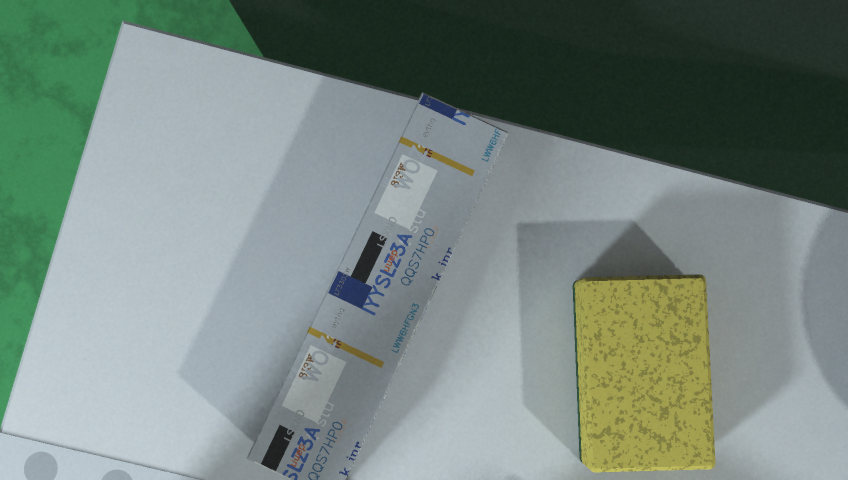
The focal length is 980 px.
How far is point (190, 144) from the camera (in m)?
0.51
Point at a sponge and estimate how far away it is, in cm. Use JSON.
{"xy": [643, 373], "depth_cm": 46.8}
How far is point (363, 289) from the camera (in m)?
0.46
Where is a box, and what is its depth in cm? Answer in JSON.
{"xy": [378, 294], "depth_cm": 46.4}
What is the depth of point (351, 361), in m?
0.46
